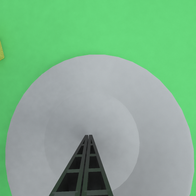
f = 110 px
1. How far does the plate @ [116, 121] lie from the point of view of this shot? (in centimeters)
Roughly 13.7 centimeters.
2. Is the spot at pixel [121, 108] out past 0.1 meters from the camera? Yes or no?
Yes.
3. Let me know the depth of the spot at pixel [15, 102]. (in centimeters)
Roughly 17.8 centimeters.
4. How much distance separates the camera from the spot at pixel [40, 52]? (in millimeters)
Roughly 189 millimeters.
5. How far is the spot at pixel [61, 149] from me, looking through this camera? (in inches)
Roughly 5.6 inches.
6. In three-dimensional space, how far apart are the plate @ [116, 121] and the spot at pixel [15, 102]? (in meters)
Roughly 0.158 meters.
